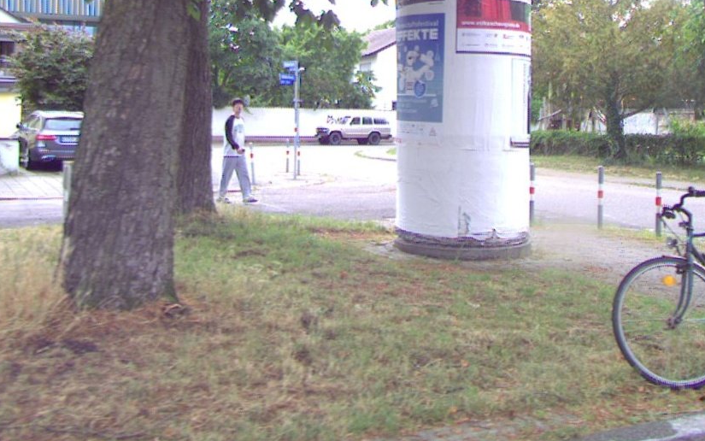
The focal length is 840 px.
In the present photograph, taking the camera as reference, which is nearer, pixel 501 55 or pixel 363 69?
pixel 501 55

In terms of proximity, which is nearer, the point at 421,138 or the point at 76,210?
the point at 76,210

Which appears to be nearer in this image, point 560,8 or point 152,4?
point 152,4

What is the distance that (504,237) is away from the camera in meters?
8.50

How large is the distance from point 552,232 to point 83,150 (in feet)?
19.8

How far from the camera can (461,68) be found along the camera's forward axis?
26.8ft

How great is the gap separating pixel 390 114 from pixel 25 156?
15493 millimetres

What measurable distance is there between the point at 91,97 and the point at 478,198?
4.41 m

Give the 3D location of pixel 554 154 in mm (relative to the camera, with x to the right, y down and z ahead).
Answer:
(7303, -2349, 30585)

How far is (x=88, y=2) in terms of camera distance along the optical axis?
5.15 metres

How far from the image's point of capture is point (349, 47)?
55.7m

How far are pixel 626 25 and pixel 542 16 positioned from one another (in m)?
2.58

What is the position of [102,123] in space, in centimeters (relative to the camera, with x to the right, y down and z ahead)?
(-151, -57, 506)

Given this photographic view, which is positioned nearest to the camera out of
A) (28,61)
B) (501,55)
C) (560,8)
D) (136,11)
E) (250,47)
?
(136,11)

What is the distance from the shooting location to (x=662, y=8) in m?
26.1

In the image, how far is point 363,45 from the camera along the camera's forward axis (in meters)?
61.5

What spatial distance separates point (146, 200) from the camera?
16.9ft

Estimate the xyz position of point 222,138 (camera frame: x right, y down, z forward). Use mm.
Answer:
(-2331, -1423, 15001)

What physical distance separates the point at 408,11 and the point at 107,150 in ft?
13.8

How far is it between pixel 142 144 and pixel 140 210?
0.39m

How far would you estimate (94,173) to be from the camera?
5.05 metres

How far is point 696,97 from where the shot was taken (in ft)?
79.8

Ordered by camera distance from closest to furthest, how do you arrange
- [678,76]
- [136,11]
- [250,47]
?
[136,11] < [678,76] < [250,47]
